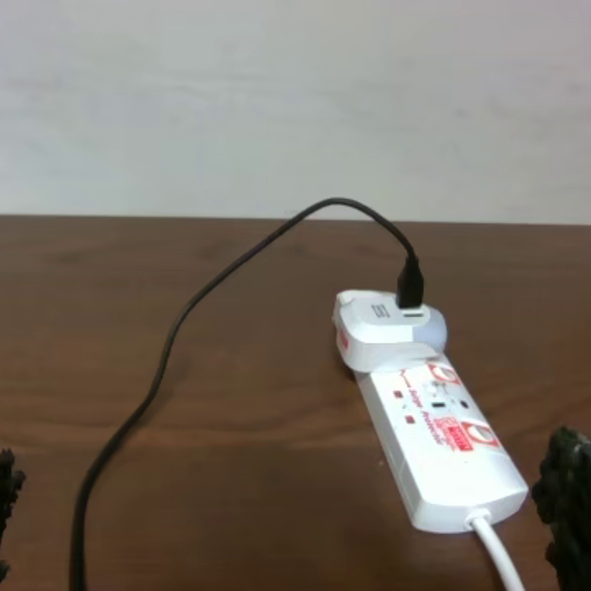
the socket side-to-side offset from the jaws ... 3.9 inches to the right
jaw tips to the socket forward along the gripper's pointing direction ... 6.8 inches
